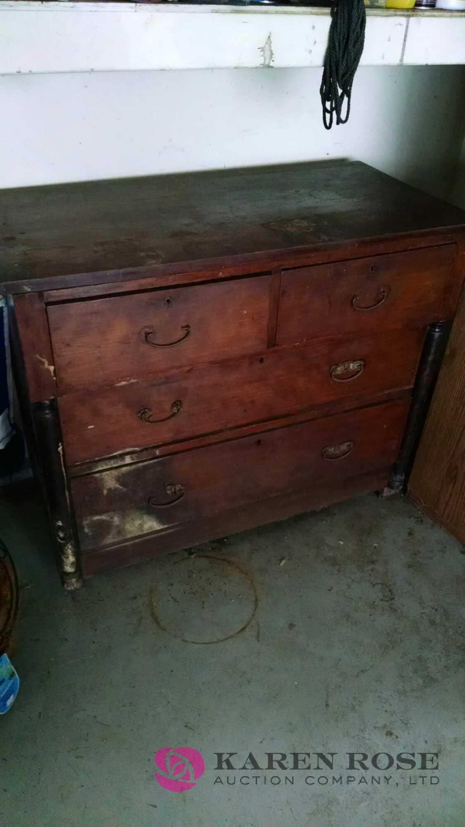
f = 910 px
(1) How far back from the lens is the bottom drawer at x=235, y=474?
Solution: Looks like 2441 millimetres.
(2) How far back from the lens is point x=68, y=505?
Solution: Looks like 2240 millimetres.
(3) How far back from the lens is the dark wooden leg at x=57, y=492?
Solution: Looks like 2191 millimetres.
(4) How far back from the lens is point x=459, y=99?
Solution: Looks like 2856 millimetres.
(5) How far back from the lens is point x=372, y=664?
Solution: Looks like 2322 millimetres.
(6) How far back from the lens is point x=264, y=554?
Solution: Looks like 2607 millimetres.
